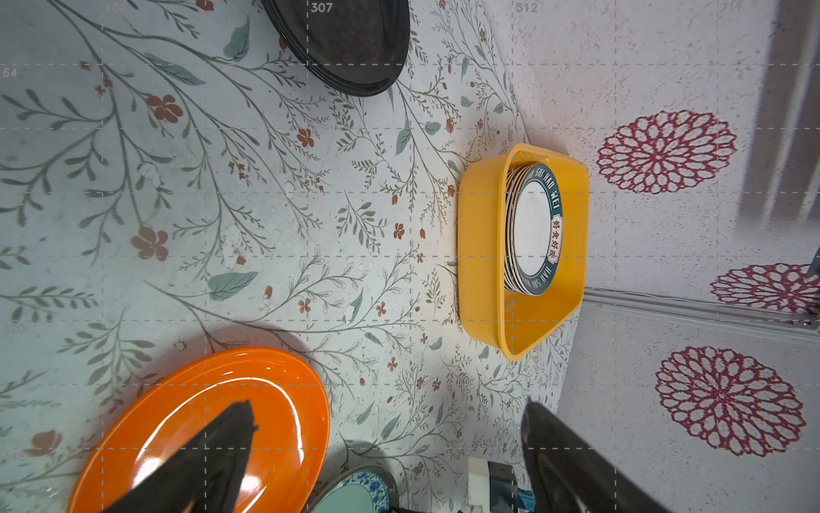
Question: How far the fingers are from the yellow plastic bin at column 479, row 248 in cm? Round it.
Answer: about 28cm

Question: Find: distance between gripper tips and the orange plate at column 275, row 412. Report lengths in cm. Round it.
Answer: about 16cm

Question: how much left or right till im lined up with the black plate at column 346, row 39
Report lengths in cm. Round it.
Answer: left: 3cm

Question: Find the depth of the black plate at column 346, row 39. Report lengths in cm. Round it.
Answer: about 24cm

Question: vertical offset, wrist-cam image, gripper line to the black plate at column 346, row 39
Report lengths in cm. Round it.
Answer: up: 13cm

